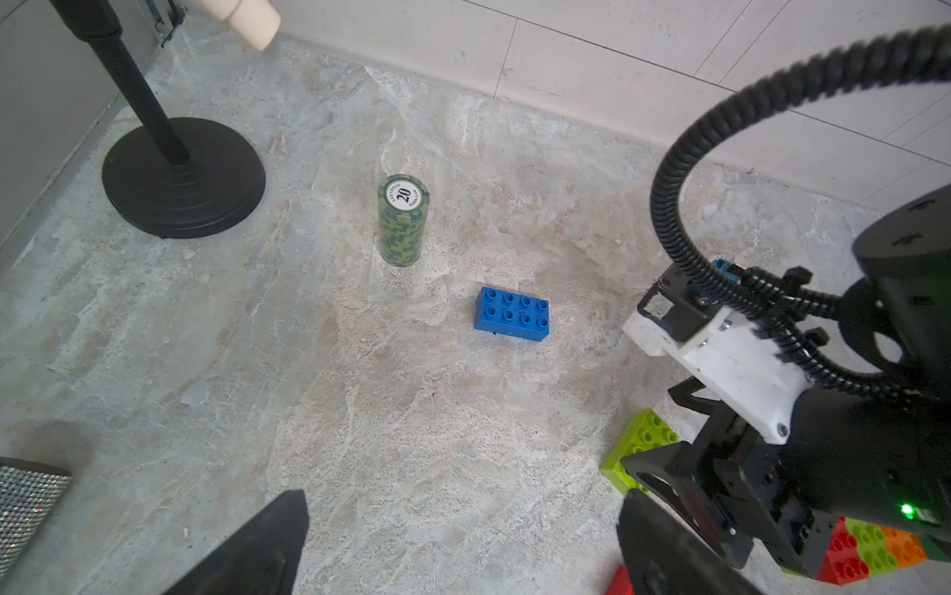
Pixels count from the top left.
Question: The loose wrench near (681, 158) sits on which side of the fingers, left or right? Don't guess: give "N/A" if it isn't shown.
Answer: N/A

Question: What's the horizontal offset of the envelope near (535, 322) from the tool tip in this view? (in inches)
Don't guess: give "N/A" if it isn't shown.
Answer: N/A

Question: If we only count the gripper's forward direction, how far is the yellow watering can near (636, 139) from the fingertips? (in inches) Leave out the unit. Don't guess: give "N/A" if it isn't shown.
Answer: N/A

